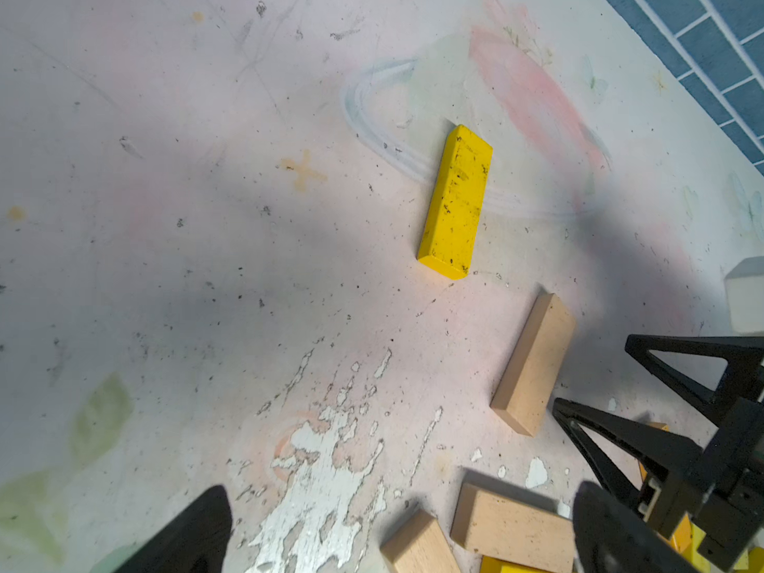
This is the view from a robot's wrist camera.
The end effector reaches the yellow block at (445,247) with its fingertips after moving 2.6 cm right, 1.5 cm up and 13.3 cm forward.
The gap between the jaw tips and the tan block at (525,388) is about 15.2 cm.
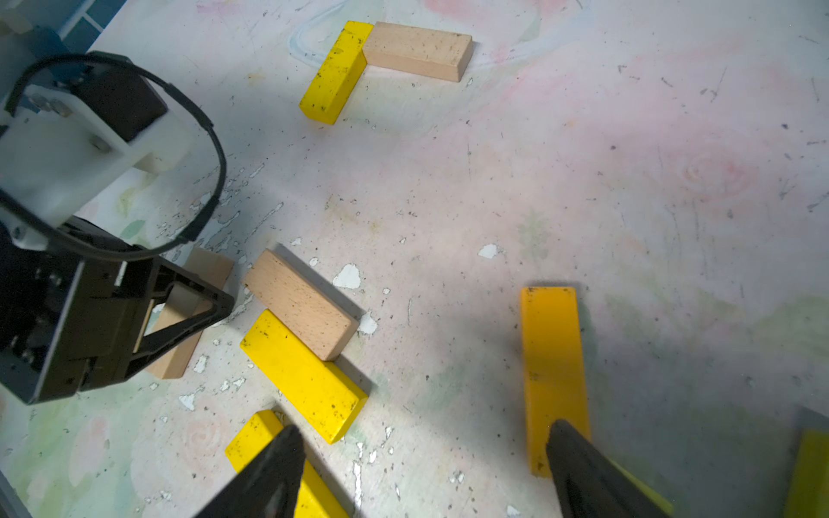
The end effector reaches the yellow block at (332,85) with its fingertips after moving 7.5 cm left, 10.7 cm up and 22.5 cm forward.
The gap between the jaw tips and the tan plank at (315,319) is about 12.1 cm.
